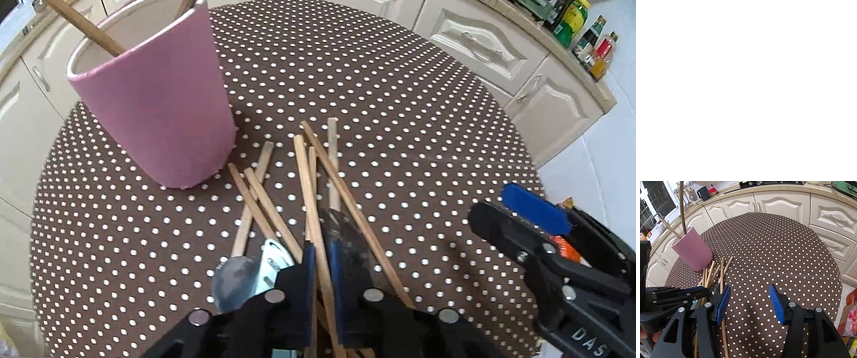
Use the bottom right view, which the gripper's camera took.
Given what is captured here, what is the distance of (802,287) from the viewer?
0.15 metres

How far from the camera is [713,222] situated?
1.17m

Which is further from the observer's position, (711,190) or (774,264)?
(711,190)

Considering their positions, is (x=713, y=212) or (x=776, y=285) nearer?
(x=776, y=285)

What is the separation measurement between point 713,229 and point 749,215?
7.13 inches

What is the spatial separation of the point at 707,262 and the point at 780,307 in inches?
9.19

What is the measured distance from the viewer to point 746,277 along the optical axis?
0.20 meters

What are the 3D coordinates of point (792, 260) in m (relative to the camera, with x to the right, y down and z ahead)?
(0.094, -0.018, 0.185)

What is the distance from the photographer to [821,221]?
1.326 feet

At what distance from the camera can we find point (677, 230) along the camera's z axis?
809 millimetres

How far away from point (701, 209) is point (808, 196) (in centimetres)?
120.1

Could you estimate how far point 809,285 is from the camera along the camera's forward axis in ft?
0.47

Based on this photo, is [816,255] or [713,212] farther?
[713,212]

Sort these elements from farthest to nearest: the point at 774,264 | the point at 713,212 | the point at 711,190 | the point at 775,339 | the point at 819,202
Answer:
the point at 711,190 > the point at 713,212 > the point at 819,202 > the point at 774,264 > the point at 775,339

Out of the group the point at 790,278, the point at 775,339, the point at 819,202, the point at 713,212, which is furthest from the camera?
the point at 713,212

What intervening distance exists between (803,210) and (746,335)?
66.7cm

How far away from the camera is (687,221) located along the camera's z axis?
863 mm

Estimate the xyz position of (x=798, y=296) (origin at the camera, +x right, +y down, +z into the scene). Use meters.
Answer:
(0.086, 0.049, 0.142)

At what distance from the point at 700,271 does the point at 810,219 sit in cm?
66.8

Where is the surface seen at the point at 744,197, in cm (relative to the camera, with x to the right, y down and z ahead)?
(-3.8, -57.1, 59.7)

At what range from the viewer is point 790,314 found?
7.1 cm

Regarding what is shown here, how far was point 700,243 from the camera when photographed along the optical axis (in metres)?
0.22

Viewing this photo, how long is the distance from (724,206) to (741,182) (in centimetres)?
31.6
